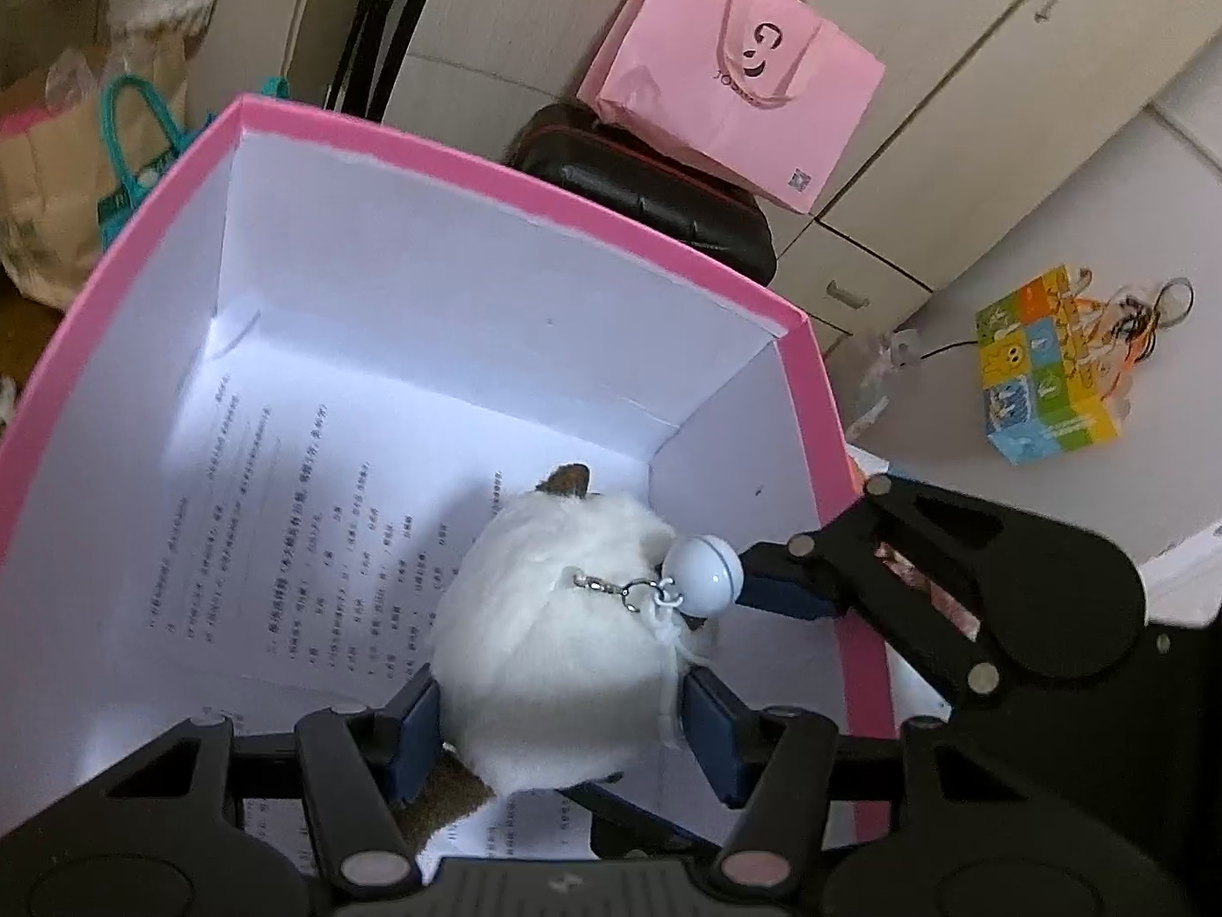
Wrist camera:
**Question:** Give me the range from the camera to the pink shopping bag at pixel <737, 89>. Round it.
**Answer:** 61 cm

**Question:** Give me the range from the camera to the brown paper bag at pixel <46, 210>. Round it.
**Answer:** 53 cm

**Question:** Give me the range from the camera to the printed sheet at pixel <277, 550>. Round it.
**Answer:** 20 cm

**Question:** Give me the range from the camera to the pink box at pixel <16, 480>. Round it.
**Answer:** 9 cm

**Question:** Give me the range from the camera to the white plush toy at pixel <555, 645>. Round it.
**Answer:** 14 cm

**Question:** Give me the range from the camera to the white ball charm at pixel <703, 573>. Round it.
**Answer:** 14 cm

